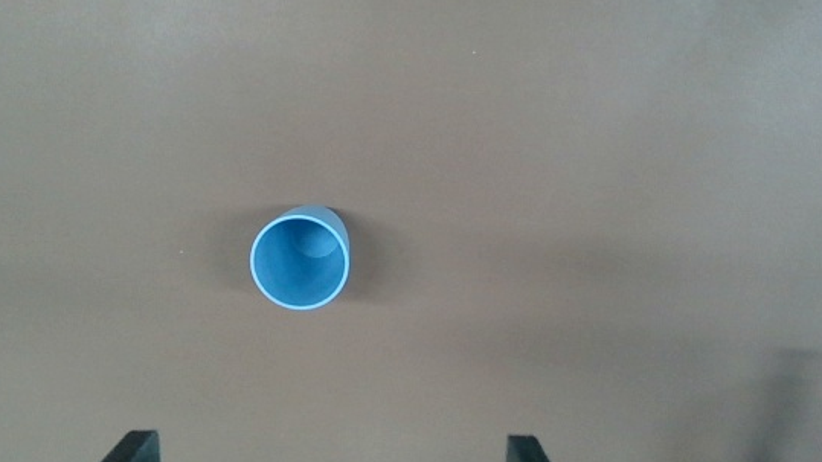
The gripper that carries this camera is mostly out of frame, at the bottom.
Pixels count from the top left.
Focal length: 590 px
Input: how far from the light blue cup at (301,253) are the gripper tips right now
(in mm)
Output: The fingertips are 415 mm from the light blue cup at (301,253).
